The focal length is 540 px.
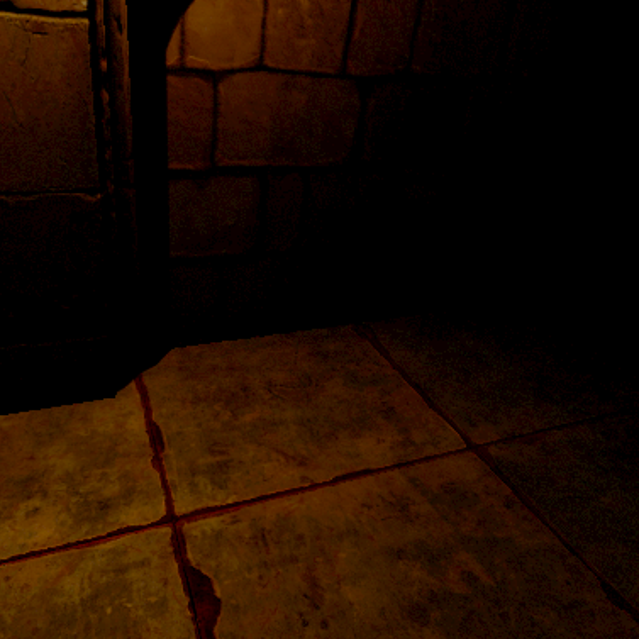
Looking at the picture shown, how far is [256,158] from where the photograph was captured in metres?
2.14

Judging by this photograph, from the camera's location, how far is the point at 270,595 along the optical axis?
147 centimetres

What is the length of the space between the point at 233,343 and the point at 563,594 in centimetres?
152

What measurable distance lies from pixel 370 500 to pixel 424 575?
273 millimetres

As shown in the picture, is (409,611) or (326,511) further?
(326,511)

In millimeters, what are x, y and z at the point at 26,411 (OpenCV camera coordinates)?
(-1083, 334, 1938)

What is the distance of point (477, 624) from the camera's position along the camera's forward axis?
1.49 m

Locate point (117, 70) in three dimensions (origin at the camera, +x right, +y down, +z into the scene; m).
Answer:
(-0.66, -0.81, 1.65)

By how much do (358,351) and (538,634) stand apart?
4.26 feet

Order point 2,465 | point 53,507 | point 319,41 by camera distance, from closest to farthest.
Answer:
1. point 53,507
2. point 2,465
3. point 319,41

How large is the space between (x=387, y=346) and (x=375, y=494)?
3.04 ft

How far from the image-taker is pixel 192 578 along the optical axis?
1478mm

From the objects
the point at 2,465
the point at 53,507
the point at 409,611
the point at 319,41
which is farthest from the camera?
the point at 319,41

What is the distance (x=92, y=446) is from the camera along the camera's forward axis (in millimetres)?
1834

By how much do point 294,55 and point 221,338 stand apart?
1255mm

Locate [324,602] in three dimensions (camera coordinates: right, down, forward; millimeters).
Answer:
(4, 724, 1477)

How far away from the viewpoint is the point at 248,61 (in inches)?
76.4

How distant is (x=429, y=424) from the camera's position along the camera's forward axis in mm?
2158

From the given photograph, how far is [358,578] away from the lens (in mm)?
1549

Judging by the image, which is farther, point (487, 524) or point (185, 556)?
point (487, 524)

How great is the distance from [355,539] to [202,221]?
130 cm

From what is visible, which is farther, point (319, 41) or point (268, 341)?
point (268, 341)

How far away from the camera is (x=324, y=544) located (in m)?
1.63
